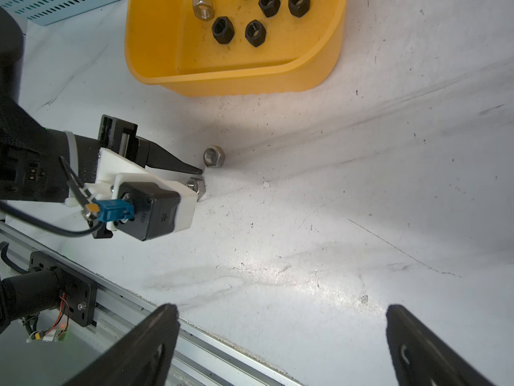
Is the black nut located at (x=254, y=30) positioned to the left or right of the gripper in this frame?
left
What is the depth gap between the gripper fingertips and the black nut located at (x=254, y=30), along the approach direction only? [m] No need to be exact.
0.24 m
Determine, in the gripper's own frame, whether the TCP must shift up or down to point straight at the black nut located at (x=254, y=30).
up
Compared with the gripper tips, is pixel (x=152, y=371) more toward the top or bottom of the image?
bottom
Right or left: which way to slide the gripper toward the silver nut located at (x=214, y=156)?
left
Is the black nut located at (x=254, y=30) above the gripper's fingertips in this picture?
yes
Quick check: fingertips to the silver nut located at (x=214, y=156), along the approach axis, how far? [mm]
197 mm
